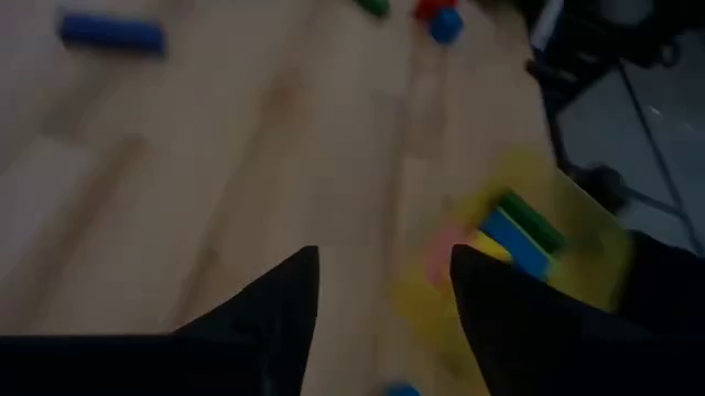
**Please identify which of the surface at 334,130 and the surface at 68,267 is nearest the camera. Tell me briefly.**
The surface at 68,267 is closer to the camera.

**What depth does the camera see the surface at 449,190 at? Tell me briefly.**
Around 35.3 centimeters.

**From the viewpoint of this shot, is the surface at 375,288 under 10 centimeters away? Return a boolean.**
false

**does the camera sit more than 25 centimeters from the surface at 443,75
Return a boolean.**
true

